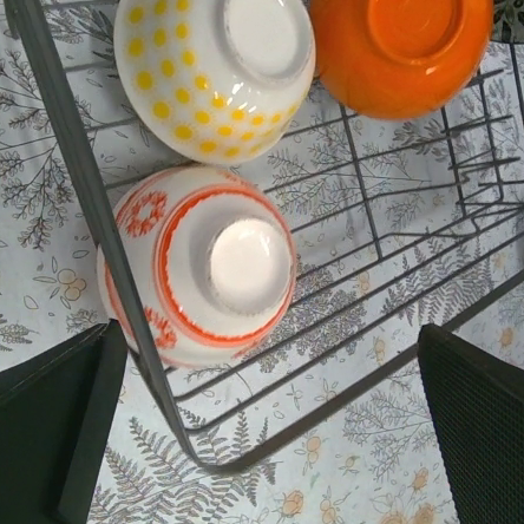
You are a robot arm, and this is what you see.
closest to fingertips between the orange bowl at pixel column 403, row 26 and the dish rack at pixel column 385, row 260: The orange bowl.
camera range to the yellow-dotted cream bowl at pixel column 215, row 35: 0.243 m.
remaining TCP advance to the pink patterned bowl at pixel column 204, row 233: 0.084 m.
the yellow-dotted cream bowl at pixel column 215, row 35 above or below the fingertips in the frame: Above.
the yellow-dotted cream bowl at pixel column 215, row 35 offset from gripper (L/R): Left: 0.027 m.
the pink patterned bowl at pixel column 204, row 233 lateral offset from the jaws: Left: 0.031 m.
